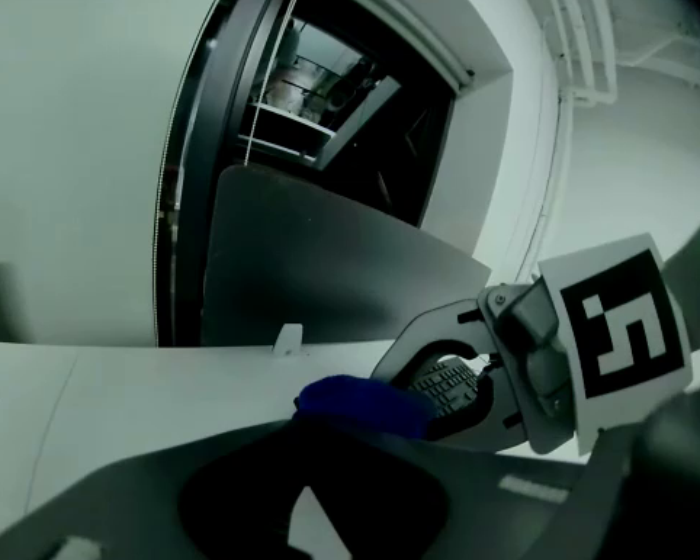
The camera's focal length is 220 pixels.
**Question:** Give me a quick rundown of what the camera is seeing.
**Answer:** A gripper is working over a white desk next to a wall with a dark-framed window. A dark divider panel stands at the back of the desk, and there's a soft blue item and a keyboard near the gripper. White pipes run along the wall and ceiling at the upper right.

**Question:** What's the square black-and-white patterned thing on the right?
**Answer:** It's a fiducial marker, like an ArUco tag.

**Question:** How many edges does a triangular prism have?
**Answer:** 9 edges

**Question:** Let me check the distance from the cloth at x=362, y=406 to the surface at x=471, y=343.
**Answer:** 81 mm

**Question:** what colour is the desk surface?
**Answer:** The desk surface is white.

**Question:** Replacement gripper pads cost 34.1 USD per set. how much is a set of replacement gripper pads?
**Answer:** 34.1 USD

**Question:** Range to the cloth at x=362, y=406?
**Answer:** 107 mm

